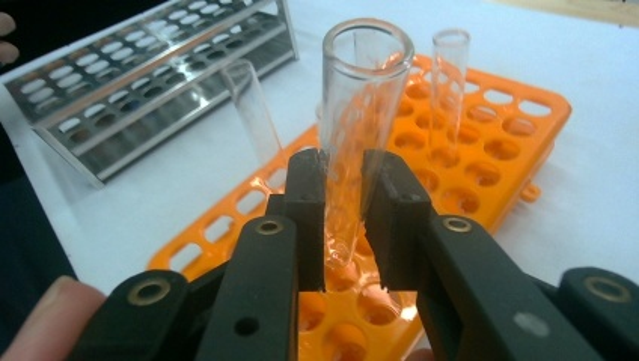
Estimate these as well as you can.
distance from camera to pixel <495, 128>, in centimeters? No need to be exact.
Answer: Looks like 19 cm.
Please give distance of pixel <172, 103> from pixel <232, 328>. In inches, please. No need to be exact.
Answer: Approximately 12 in.
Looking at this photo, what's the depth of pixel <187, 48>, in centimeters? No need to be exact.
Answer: 28 cm or so.
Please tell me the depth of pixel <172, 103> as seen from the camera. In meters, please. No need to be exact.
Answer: 0.30 m.
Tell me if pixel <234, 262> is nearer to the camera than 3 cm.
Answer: No.
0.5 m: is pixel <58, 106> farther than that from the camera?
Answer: No.
